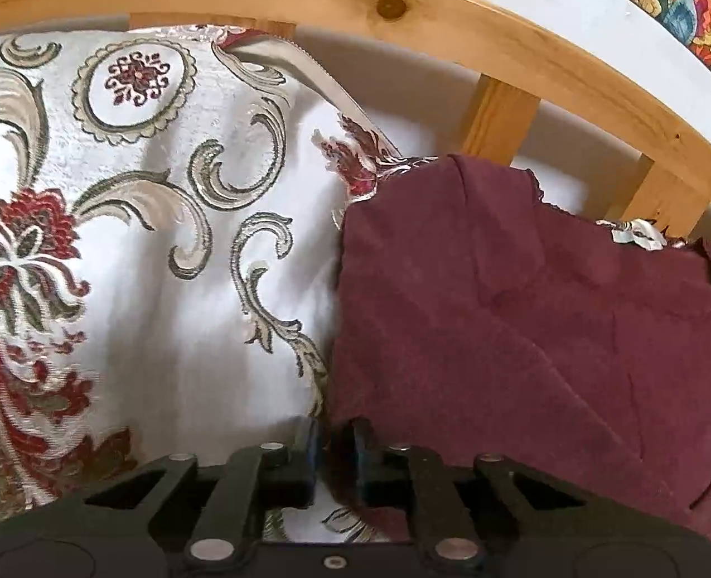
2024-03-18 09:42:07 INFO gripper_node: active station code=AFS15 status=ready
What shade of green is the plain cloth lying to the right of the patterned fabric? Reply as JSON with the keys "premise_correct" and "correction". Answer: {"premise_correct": false, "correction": "The plain cloth on the right is maroon, not green."}
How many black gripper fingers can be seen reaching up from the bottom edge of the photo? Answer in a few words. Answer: Two gripper fingers
Now find how far the spot seen at (x=80, y=279) is from the point at (x=648, y=261). Measure in metres. Answer: 0.390 metres
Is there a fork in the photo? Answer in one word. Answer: No
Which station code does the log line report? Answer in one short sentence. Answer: The station code is AFS15.
I need to know which of the spot seen at (x=80, y=279) and the point at (x=240, y=14) is farther from the camera. Answer: The point at (x=240, y=14)
